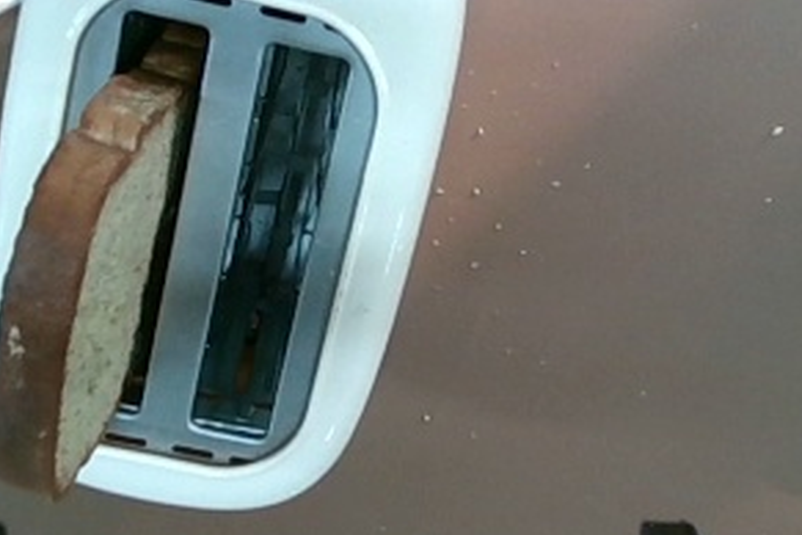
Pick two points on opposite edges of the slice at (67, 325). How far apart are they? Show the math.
Real span ≈ 13.4 cm
Opposite edges: (18, 487), (152, 47)
Span in pixels = √((152 − 18)² + (487 − 47)²) = 460 px
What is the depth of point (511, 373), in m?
0.517
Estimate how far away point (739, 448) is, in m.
0.532
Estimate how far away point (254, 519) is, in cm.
53.7
